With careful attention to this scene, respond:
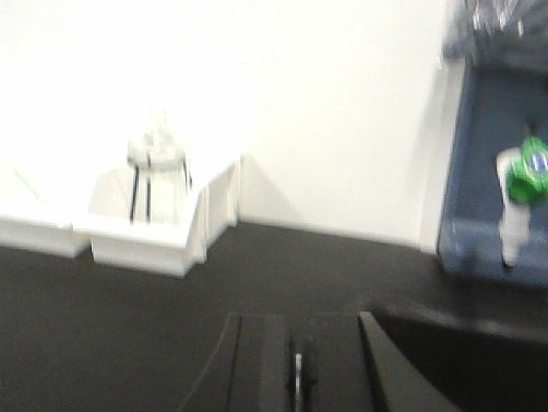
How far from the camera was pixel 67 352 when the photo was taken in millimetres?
564

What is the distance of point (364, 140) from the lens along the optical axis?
2.583ft

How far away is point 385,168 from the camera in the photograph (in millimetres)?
793

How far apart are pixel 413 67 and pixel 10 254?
603 mm

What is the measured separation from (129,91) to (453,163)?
1.650 feet

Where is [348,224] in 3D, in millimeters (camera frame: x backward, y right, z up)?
(-840, 117, -29)

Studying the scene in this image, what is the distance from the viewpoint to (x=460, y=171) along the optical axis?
74.4 cm

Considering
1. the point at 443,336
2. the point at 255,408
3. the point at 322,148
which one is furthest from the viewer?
the point at 322,148

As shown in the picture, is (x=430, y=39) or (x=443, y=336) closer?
(x=443, y=336)

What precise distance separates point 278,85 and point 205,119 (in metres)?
0.130

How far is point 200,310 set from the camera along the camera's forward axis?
634mm

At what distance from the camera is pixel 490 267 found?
690 millimetres

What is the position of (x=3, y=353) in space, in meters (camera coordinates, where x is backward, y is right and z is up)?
(-0.560, -0.272, -0.149)

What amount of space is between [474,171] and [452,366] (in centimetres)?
27.2

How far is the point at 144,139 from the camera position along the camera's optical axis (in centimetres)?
75.2

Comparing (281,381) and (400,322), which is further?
(400,322)

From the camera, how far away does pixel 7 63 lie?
2.925 ft

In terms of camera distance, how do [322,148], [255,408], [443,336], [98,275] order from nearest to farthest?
[255,408], [443,336], [98,275], [322,148]

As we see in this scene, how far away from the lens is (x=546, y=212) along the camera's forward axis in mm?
729

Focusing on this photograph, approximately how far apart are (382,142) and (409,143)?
3.9cm

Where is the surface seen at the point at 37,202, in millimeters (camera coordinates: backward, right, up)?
(-805, -342, 5)

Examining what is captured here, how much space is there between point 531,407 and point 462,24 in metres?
0.452

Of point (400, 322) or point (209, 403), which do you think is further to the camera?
point (400, 322)
